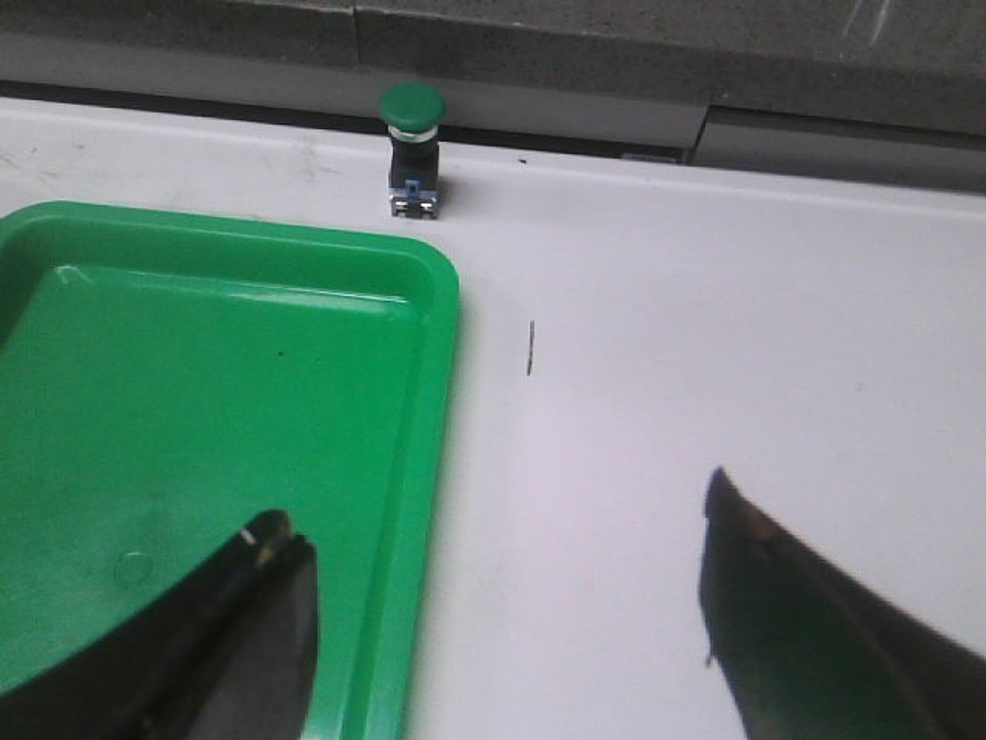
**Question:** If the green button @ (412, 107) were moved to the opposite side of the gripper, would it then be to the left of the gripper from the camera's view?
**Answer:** no

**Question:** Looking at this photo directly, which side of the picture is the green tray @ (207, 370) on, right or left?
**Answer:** left

